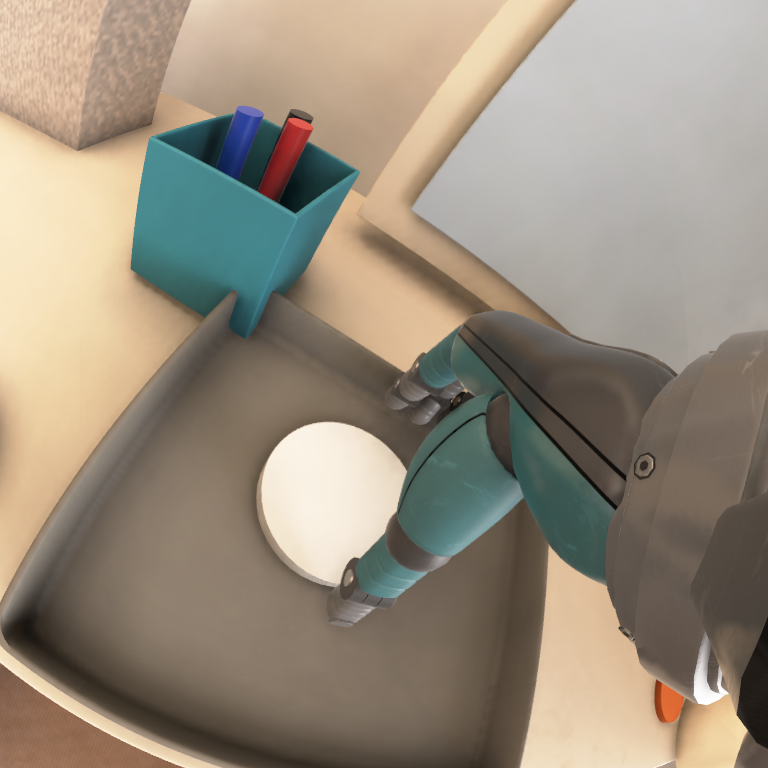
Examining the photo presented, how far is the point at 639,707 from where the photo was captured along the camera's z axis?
21.5 cm

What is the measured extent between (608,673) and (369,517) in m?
0.268

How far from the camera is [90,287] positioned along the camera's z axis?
0.190 m

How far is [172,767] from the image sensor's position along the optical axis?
0.444 m

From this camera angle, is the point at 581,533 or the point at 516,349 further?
the point at 516,349

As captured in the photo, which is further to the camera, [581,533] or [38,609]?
[38,609]

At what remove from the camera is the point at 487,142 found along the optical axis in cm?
25.6

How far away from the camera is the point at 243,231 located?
0.172 meters

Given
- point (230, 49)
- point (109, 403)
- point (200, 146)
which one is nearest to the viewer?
point (109, 403)

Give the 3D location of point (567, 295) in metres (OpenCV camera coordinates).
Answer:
(0.171, -0.082, 0.327)

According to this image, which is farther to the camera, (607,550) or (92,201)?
(92,201)

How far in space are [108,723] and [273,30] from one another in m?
0.966

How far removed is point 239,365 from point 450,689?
0.716ft

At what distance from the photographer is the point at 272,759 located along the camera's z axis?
0.331 feet

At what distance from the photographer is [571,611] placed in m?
0.245

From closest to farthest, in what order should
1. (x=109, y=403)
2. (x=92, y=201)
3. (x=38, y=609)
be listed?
1. (x=38, y=609)
2. (x=109, y=403)
3. (x=92, y=201)

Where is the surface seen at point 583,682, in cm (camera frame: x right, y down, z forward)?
(15.5, 23.2, 21.0)

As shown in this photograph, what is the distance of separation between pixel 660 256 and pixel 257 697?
1.366 feet

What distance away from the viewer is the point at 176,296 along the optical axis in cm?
21.3

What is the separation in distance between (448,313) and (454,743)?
0.353 meters

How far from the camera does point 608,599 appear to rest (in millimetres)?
273

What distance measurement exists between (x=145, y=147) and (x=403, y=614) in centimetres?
45.0

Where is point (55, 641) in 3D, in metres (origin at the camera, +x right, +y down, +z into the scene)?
(-0.131, 0.103, 0.090)
